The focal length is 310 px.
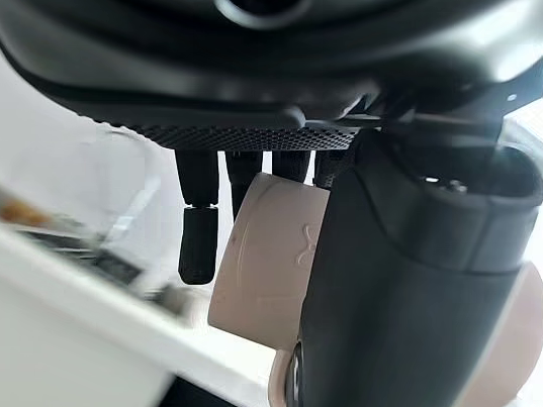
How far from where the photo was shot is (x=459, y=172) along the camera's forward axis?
55 millimetres

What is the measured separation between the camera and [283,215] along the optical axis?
12.7cm

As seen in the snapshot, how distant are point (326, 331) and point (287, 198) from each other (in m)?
0.06

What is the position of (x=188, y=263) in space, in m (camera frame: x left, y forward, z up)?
(0.041, 0.150, -0.029)

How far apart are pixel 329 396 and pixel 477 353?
0.04 meters

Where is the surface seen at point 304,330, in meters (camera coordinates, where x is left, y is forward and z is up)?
(-0.010, 0.090, -0.037)

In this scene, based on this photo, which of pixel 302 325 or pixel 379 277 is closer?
pixel 379 277

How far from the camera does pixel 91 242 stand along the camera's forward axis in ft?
2.65

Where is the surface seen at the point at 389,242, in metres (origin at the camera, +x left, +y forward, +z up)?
(-0.023, 0.060, -0.008)

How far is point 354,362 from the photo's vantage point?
0.236 feet

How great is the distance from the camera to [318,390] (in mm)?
83

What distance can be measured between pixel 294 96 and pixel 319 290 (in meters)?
0.05

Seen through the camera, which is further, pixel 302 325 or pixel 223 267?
pixel 223 267

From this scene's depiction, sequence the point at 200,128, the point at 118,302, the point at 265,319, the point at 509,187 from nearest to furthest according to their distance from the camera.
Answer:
1. the point at 509,187
2. the point at 200,128
3. the point at 265,319
4. the point at 118,302

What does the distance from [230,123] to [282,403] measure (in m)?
0.11

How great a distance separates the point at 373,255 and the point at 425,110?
0.03 m

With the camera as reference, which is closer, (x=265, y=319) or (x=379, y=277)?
(x=379, y=277)

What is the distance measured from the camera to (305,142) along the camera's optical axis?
0.313 ft

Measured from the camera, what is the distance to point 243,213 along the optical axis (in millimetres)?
127

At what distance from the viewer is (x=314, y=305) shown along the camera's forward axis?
0.08 m

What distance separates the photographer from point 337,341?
7.5 cm

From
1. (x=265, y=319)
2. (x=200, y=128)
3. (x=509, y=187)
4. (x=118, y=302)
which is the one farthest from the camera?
(x=118, y=302)

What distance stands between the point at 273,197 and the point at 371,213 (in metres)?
0.07
